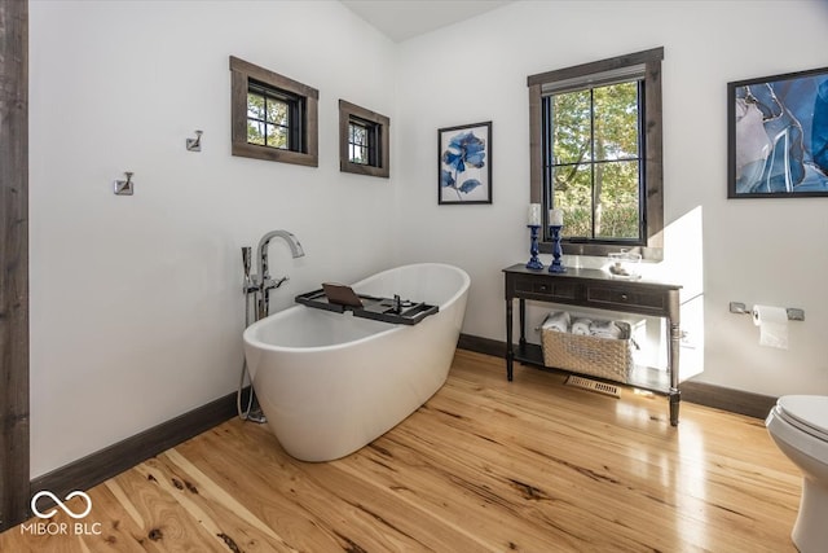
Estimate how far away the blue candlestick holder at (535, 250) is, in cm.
273.0
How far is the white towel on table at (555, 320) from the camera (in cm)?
259.9
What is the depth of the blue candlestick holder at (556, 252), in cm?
266.0
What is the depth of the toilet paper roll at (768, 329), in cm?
204.9
